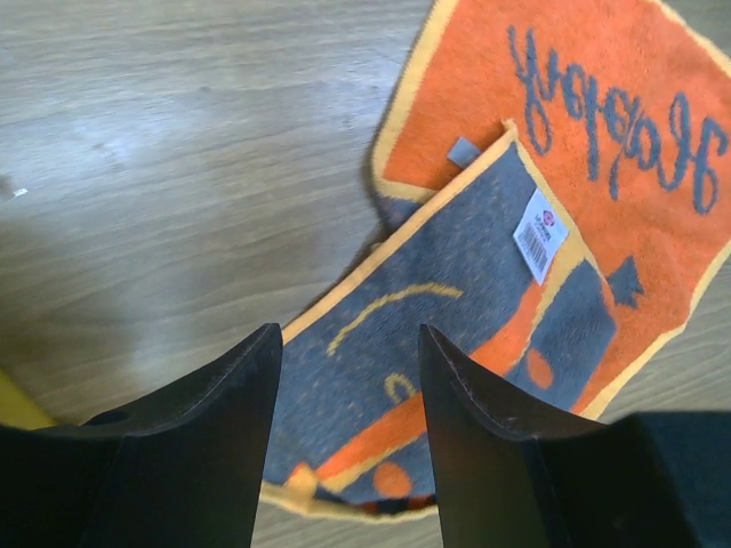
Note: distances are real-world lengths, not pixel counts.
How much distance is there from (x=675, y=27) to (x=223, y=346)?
29.3cm

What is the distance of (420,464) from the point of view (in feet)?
0.760

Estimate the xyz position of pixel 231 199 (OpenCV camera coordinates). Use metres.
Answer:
(-0.062, -0.036, 0.201)

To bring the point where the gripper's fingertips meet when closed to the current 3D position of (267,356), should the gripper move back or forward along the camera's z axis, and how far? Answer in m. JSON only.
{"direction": "back", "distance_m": 0.019}

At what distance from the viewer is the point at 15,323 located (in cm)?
18.9

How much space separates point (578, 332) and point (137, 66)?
240 millimetres

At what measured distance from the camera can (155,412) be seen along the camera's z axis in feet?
0.254

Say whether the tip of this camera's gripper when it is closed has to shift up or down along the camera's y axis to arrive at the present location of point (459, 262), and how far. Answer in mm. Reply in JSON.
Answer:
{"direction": "up", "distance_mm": 27}

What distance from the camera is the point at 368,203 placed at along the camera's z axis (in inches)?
8.64

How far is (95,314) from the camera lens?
0.197 meters

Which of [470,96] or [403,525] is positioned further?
[403,525]

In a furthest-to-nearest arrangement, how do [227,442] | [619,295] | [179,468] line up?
[619,295]
[227,442]
[179,468]

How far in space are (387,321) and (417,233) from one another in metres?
0.047

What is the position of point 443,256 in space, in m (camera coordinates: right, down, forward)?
(0.036, -0.011, 0.216)

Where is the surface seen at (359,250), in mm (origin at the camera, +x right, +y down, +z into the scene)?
(-5, -14, 224)

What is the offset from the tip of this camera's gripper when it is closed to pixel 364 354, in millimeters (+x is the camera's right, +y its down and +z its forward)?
(5, 20, 80)

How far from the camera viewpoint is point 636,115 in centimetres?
24.9

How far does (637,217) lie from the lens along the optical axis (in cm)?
26.6

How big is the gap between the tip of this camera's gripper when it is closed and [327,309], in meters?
0.077

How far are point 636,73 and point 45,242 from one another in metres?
0.304

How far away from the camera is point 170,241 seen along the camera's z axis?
0.199 metres

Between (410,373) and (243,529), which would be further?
(410,373)

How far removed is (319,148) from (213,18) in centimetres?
6.7

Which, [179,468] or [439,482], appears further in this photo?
[439,482]

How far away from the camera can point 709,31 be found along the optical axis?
0.248 metres

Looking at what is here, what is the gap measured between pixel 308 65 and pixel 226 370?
0.149 m

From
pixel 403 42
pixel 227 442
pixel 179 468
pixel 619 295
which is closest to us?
pixel 179 468
